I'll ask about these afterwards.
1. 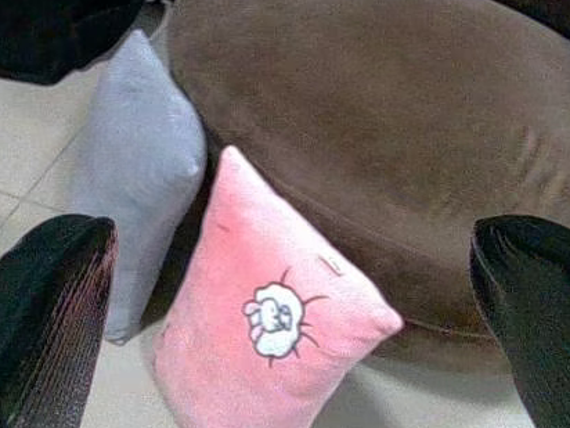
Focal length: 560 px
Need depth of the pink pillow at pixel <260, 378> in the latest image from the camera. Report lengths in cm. 62.4
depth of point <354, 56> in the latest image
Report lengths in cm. 72.4
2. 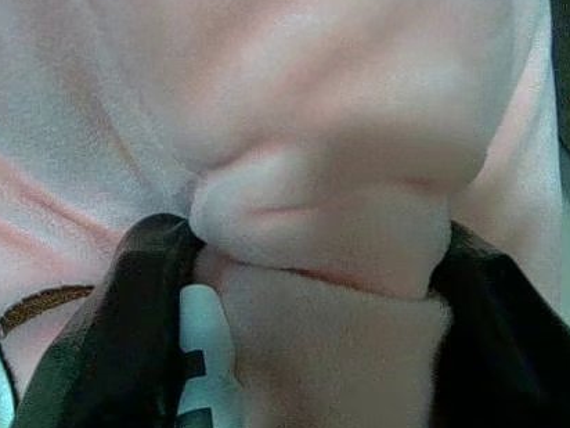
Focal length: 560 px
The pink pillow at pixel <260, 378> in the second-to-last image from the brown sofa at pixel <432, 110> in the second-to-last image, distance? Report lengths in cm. 36.7
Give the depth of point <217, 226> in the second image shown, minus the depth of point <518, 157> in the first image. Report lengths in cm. -56.8
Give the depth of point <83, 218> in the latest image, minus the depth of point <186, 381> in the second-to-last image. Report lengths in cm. -62.9
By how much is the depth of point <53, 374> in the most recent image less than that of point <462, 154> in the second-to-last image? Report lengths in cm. 57.7
